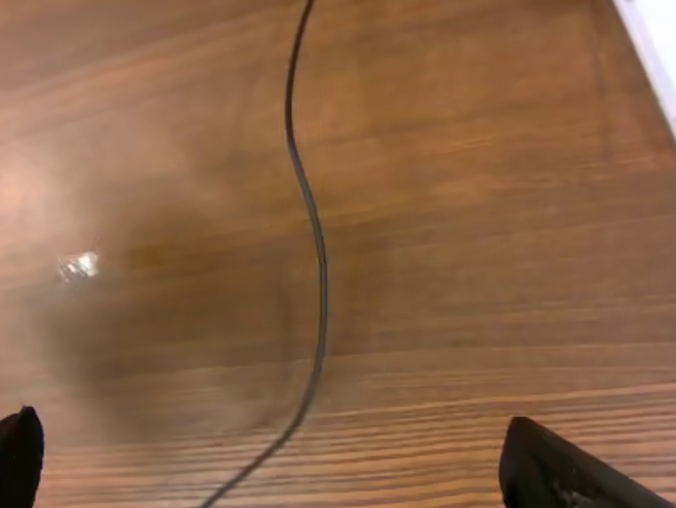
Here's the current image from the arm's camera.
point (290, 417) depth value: 35.8 centimeters
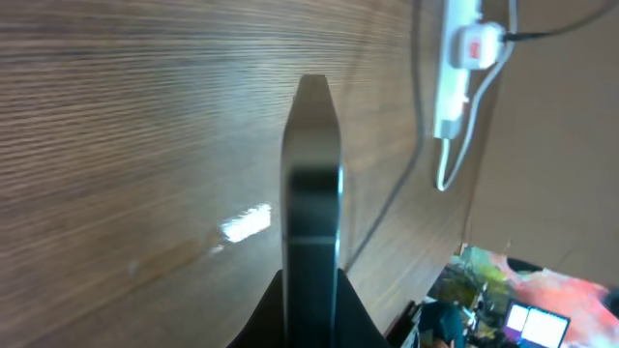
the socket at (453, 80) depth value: 40.2 centimeters
